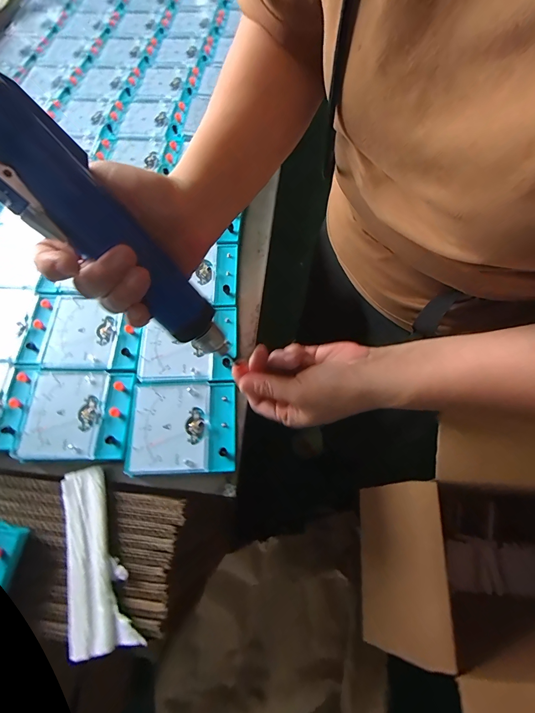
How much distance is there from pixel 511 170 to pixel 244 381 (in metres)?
0.225

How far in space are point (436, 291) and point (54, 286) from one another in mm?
463

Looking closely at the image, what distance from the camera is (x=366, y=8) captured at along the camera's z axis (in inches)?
6.91

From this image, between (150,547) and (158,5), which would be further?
(158,5)

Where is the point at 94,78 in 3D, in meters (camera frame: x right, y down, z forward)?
(-0.325, -0.521, 0.621)

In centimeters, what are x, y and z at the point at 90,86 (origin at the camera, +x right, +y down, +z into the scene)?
(-32.6, -50.0, 61.2)

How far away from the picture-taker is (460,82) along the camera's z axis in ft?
0.560

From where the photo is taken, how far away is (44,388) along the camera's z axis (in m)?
0.381

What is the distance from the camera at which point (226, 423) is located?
14.55 inches

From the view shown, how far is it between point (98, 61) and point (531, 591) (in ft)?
5.026

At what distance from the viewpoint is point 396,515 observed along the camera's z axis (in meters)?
0.541

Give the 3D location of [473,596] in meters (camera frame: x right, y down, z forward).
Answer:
(0.535, 0.623, 0.859)

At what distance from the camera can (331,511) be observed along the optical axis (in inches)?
33.04

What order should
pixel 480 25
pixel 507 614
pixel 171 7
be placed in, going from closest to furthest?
pixel 480 25
pixel 171 7
pixel 507 614

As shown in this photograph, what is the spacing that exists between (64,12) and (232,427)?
0.975 m

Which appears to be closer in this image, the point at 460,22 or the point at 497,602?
the point at 460,22

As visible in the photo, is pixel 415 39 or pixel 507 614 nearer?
pixel 415 39

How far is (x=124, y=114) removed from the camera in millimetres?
574

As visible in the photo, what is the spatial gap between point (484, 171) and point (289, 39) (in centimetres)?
18.9

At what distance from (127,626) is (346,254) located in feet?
1.432

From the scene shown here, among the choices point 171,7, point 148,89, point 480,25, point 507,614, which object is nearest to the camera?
point 480,25

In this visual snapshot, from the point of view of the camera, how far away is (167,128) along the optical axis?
1.818ft

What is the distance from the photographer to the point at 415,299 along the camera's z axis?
13.71 inches
